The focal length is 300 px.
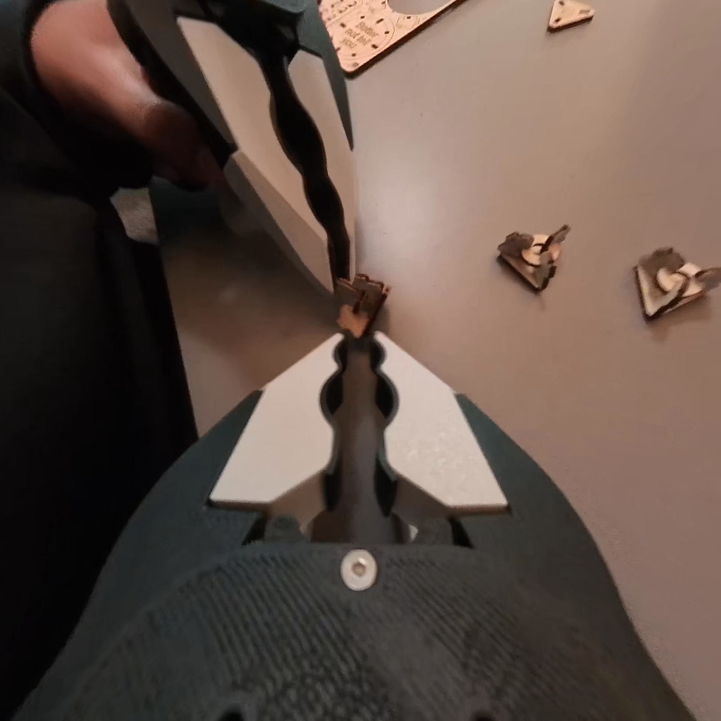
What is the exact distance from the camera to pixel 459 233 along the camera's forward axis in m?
0.172

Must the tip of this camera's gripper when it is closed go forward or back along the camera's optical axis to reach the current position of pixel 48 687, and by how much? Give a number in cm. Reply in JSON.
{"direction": "back", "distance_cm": 11.1}

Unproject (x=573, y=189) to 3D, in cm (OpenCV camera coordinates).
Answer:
(11.9, -9.6, 16.9)

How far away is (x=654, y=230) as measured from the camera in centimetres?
15.4

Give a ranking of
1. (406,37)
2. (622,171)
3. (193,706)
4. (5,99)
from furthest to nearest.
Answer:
(406,37)
(622,171)
(5,99)
(193,706)

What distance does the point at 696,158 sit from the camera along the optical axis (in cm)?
16.2

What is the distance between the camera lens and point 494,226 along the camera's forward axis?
16.9cm

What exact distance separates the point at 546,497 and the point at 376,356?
0.073 m

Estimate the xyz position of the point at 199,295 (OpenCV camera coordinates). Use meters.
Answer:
(-0.100, -0.040, 0.187)

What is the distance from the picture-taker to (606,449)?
130 mm

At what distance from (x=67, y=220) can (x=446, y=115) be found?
0.739 ft

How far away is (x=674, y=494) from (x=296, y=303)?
0.193 m

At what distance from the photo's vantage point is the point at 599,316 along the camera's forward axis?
0.146 m

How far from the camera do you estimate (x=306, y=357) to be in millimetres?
111

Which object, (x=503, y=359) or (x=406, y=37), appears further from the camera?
(x=406, y=37)

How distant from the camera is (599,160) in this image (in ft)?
0.562

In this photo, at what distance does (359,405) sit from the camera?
0.152 m

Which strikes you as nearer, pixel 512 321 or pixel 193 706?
pixel 193 706

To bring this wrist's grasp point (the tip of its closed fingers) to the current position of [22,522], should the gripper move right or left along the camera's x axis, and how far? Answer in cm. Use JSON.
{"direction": "left", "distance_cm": 11.7}

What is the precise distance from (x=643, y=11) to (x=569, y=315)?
0.746 ft

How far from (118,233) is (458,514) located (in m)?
0.227

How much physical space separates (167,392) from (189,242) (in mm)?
101

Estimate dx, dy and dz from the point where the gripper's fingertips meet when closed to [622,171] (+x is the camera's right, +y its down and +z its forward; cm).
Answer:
(14.5, -9.0, 1.4)

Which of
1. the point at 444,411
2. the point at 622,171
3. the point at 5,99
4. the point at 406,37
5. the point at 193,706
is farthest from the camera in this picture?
the point at 406,37

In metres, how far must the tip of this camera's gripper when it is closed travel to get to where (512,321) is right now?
0.077

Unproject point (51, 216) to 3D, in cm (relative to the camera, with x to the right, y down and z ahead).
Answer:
(-14.5, -6.8, 14.2)

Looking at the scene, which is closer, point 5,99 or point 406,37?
point 5,99
